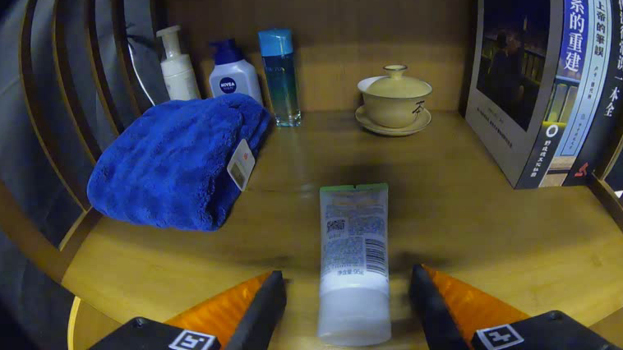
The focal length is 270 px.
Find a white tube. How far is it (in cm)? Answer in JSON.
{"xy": [353, 262], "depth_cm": 14.1}
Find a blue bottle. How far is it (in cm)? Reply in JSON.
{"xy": [278, 75], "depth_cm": 31.0}
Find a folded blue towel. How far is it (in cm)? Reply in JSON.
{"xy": [176, 163], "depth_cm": 20.0}
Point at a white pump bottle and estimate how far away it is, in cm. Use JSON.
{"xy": [176, 65], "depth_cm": 30.2}
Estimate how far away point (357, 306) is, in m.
0.118
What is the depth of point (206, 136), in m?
0.231
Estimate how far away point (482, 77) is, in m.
0.273
